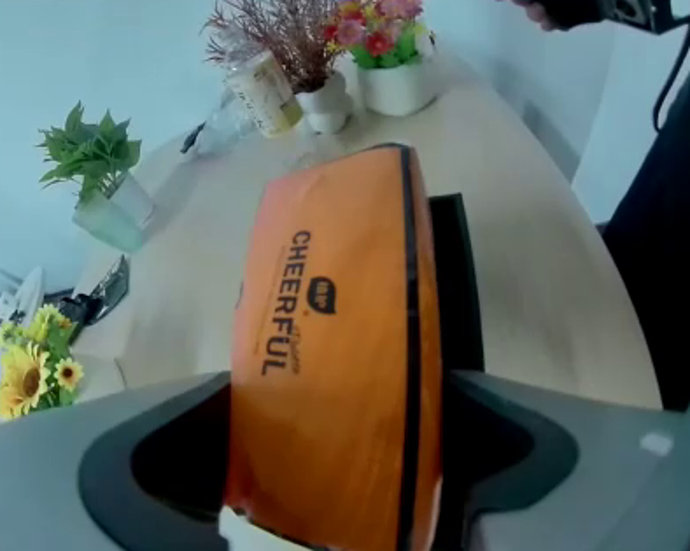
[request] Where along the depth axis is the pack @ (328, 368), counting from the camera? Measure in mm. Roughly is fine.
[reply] 88
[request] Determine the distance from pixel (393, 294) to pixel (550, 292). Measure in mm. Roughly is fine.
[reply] 191
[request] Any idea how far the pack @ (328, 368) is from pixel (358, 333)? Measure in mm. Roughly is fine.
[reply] 16
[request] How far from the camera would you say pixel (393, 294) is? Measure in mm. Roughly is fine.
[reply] 95
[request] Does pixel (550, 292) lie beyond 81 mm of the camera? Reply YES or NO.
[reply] YES.
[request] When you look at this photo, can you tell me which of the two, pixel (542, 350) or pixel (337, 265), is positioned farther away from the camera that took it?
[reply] pixel (542, 350)
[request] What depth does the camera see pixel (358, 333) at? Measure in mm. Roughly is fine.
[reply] 91
